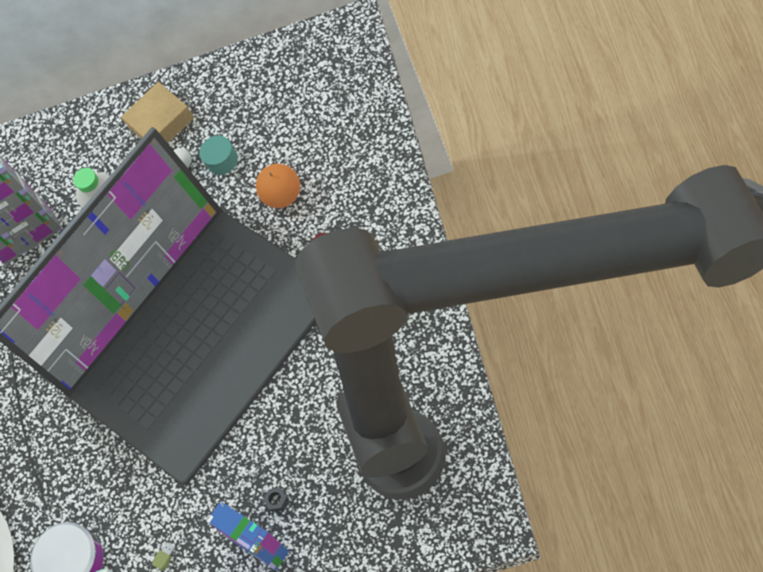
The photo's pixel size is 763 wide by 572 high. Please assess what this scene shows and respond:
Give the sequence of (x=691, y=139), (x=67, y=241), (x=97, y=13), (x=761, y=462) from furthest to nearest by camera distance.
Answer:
(x=691, y=139)
(x=761, y=462)
(x=97, y=13)
(x=67, y=241)

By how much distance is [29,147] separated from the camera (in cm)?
207.8

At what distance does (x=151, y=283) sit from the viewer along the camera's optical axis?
1.897m

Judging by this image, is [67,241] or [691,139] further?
[691,139]

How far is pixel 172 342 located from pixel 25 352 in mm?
192

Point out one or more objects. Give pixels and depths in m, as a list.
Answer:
- nut (272, 495): 1.756 m
- laptop (159, 311): 1.897 m

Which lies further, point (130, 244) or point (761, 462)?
point (761, 462)

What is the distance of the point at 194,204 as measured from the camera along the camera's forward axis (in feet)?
6.210

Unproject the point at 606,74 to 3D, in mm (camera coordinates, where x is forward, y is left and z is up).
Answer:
(2641, -413, 389)

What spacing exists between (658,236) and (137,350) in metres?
0.796

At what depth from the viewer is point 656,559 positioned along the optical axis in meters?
2.252

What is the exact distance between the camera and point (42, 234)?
1990 millimetres

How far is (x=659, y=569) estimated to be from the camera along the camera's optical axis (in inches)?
88.36

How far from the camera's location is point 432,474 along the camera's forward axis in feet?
5.560

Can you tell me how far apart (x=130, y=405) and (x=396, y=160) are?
0.476 metres

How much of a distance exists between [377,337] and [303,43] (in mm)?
801

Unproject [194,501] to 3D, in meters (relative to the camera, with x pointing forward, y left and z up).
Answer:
(1.785, 0.232, -0.268)

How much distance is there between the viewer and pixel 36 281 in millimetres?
1745
